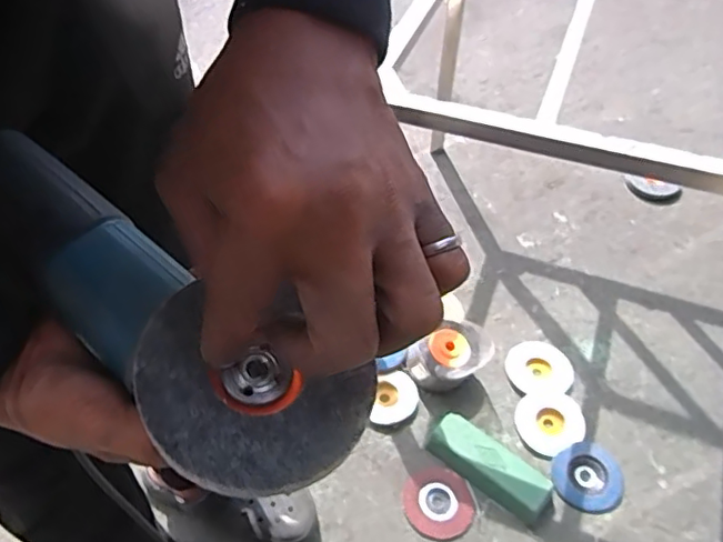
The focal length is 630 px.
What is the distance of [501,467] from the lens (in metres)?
0.887

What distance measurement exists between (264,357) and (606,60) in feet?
4.830

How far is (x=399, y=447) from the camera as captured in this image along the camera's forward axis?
941mm

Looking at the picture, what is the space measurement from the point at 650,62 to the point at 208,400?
4.978ft

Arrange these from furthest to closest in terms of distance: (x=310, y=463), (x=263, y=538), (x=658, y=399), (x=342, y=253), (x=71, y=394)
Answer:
(x=658, y=399) > (x=263, y=538) > (x=71, y=394) > (x=310, y=463) > (x=342, y=253)

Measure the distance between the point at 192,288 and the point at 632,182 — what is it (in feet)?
3.897

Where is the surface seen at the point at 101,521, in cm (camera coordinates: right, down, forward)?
(-25.4, 24.3, 58.0)

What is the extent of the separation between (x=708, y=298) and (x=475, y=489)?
52.9 cm

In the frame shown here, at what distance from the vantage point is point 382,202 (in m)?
0.211

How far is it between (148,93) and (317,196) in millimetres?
313

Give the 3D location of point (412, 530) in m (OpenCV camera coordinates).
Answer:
(0.065, 0.354, 0.863)

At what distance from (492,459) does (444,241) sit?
2.392 feet

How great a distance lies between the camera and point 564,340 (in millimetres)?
1067

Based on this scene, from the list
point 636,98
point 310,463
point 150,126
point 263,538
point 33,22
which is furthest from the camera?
point 636,98

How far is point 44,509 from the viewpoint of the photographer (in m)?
0.526

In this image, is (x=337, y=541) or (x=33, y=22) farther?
(x=337, y=541)

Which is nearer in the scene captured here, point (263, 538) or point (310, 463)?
point (310, 463)

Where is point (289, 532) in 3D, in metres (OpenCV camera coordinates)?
(-0.098, 0.340, 0.805)

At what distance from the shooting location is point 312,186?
0.194 m

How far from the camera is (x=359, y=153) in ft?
0.688

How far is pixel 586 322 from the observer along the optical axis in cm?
108.7

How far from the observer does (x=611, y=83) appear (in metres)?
1.477

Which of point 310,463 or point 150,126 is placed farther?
point 150,126
